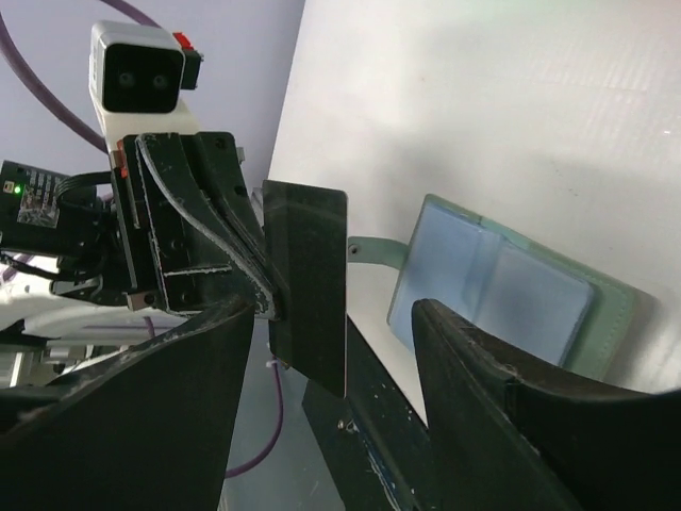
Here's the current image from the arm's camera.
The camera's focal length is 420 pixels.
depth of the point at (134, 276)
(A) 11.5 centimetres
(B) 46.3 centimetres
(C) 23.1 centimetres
C
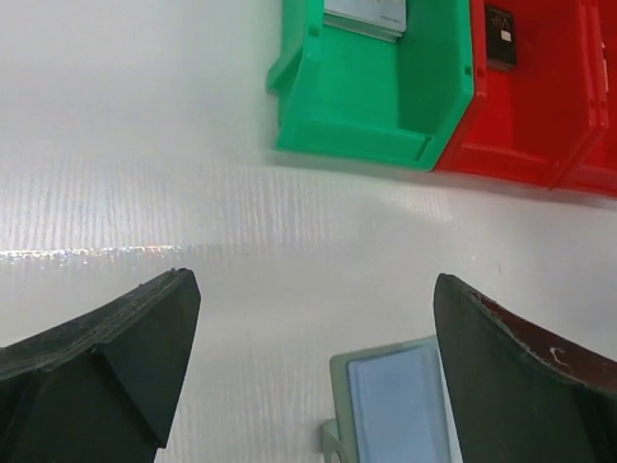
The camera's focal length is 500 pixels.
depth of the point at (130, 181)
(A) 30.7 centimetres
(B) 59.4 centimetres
A
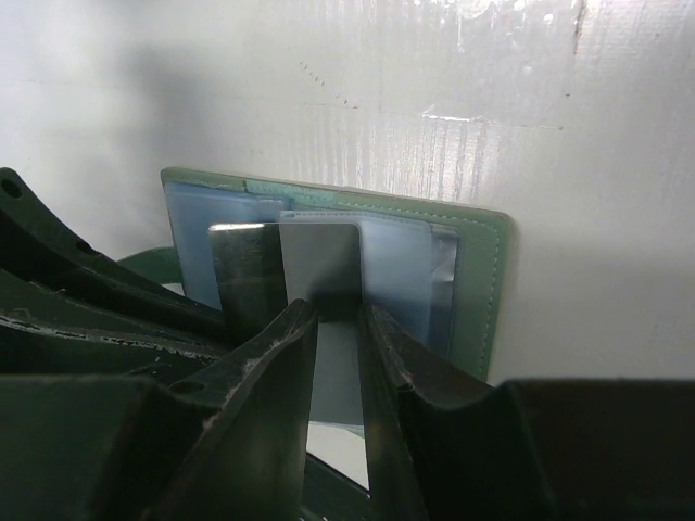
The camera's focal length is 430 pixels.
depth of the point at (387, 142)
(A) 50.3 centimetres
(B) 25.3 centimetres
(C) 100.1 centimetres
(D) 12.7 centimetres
D
